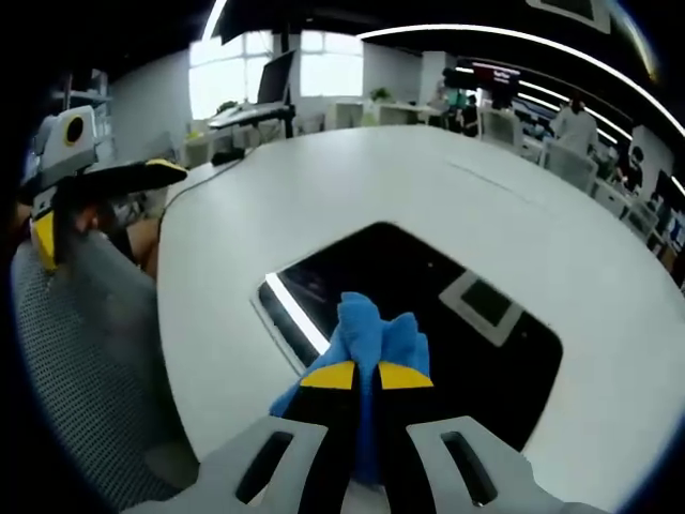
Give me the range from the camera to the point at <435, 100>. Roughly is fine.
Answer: 3.3 m.
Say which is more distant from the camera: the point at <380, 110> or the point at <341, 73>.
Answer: The point at <341, 73>.
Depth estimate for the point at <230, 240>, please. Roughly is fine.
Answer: 0.2 m.
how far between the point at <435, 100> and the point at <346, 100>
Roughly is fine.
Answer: 2.1 m.
